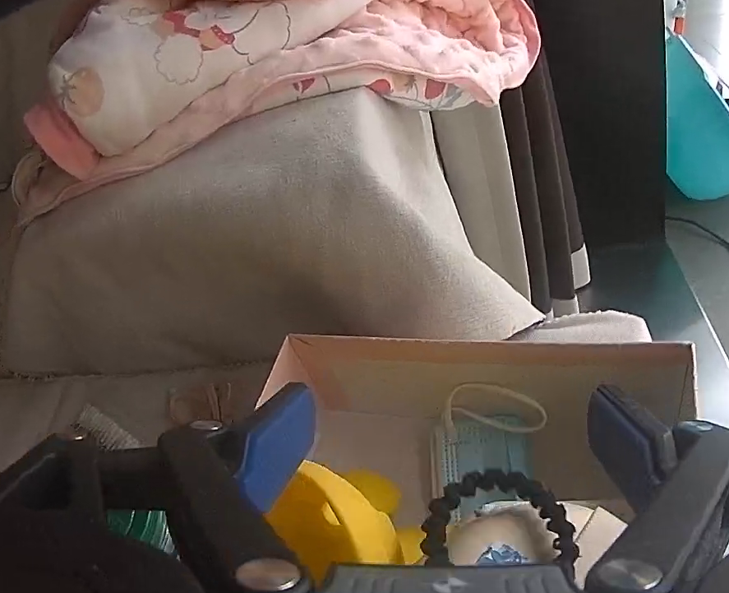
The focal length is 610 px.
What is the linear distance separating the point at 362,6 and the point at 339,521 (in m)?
0.294

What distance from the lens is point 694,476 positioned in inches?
2.81

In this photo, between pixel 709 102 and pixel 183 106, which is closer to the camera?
pixel 183 106

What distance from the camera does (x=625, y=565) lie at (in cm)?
5.5

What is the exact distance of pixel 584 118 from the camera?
0.863 meters

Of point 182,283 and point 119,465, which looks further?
point 182,283

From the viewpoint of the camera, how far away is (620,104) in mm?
845

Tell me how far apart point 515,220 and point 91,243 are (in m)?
0.566

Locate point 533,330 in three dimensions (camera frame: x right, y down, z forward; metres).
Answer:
(0.092, 0.019, 0.327)

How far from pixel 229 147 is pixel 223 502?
10.99 inches

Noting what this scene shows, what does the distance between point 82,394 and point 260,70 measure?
0.874 ft

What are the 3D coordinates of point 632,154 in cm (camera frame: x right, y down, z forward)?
(42.9, -22.8, 90.3)

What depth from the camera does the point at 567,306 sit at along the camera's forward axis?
90.3 centimetres

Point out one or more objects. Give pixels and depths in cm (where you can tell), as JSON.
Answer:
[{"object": "yellow plastic lid", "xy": [342, 506], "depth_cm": 19.7}, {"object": "blue face mask", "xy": [482, 447], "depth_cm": 29.4}, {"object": "black beaded hair tie", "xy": [498, 506]}]

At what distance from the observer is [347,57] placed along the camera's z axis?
32.8 cm

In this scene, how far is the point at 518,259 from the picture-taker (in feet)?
2.645

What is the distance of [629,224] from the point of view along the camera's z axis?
1.003 metres

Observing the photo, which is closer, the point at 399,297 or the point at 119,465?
the point at 119,465
